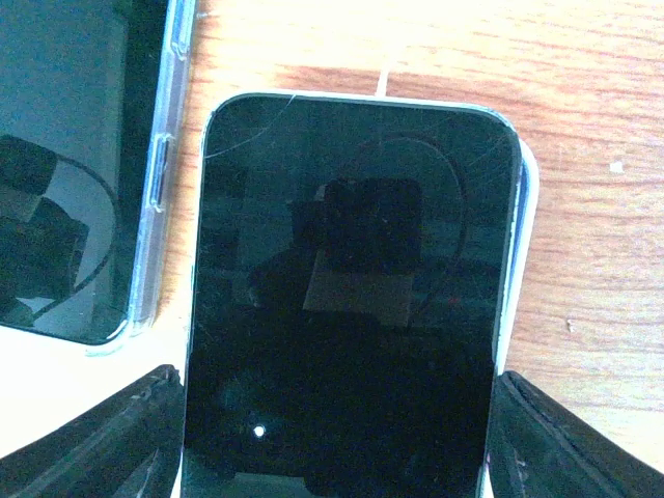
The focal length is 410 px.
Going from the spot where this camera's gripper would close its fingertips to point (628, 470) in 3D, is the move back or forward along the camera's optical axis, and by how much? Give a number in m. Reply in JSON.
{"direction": "back", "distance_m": 0.040}

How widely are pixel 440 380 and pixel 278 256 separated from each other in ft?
0.147

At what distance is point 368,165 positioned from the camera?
0.089m

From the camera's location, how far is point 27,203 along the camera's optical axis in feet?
0.362

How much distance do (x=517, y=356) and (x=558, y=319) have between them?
0.049 feet

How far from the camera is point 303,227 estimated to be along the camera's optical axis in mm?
90

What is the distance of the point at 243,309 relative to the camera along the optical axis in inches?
3.57

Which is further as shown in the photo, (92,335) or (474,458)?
(92,335)

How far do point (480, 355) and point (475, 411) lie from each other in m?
0.012

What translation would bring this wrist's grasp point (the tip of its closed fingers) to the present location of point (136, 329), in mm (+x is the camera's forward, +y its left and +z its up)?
(15, 55, 10)

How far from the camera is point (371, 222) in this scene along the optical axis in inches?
3.53

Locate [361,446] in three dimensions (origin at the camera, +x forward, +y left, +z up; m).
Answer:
(0.090, -0.007, -0.045)

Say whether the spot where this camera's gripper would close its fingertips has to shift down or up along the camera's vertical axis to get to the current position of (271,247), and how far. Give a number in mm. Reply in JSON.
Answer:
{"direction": "up", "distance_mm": 33}

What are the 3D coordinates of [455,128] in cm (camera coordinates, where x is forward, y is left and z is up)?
(8.8, -2.7, 2.6)

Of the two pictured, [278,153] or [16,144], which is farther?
[16,144]

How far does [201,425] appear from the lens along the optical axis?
0.090 m

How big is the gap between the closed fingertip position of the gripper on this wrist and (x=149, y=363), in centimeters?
6.1

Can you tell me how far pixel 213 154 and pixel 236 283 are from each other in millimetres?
29

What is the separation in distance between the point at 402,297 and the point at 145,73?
85 millimetres

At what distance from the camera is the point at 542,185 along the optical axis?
0.106 meters

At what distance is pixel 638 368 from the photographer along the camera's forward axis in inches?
4.22

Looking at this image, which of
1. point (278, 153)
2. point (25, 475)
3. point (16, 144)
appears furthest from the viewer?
point (16, 144)

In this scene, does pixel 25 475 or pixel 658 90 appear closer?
pixel 25 475

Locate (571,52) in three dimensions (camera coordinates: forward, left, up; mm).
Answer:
(103, -62, 50)

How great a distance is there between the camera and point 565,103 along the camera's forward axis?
0.104 meters

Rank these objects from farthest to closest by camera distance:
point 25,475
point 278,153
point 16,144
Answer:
point 16,144, point 278,153, point 25,475

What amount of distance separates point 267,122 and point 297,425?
0.067 m
